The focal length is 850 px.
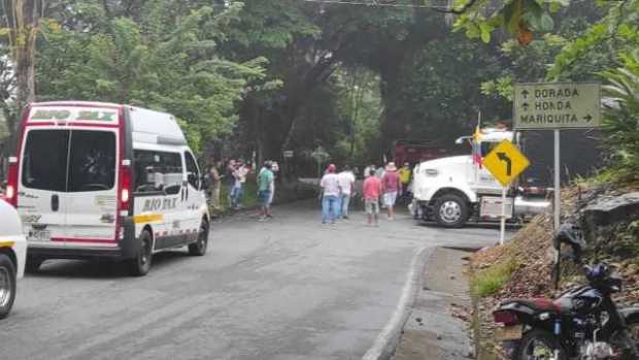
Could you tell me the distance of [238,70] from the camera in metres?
24.2

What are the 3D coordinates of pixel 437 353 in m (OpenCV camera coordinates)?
(1.17, 1.72, 8.43)

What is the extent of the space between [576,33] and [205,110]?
45.1ft

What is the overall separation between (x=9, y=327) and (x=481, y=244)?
1301 cm

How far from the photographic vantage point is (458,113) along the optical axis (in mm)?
33188

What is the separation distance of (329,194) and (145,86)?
6466mm

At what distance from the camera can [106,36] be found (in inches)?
846

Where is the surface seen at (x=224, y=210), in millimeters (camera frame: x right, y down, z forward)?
(-3103, 1006, 27641)

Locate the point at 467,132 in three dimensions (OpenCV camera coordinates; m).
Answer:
(6.11, -1.96, 35.06)

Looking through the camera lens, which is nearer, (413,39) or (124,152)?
(124,152)

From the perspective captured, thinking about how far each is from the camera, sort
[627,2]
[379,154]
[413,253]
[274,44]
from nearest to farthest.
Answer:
[627,2], [413,253], [274,44], [379,154]

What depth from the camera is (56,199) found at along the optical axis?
12227mm

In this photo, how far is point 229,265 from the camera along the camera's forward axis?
14.4 m

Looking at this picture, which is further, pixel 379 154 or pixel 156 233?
pixel 379 154

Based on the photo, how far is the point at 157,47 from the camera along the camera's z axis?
71.7ft

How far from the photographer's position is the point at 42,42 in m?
25.5

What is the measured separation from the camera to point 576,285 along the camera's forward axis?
922cm

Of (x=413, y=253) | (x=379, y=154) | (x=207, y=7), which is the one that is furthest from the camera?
(x=379, y=154)

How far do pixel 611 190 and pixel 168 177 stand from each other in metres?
6.82

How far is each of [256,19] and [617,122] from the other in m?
19.2

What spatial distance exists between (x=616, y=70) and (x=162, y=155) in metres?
7.03

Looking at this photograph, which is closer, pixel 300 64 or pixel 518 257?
pixel 518 257

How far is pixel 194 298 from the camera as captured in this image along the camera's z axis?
10750 millimetres
